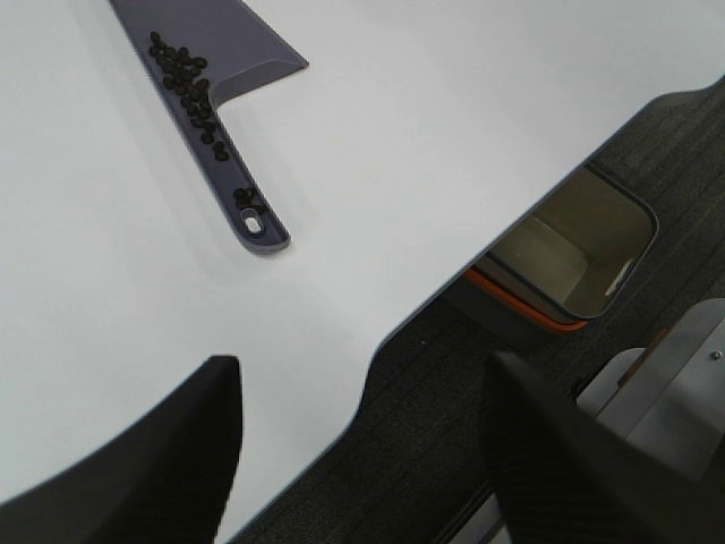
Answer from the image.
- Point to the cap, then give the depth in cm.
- I'd need a view that shows the cap, and this one doesn't.
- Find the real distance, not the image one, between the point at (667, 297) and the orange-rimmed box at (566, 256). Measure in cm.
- 28.8 centimetres
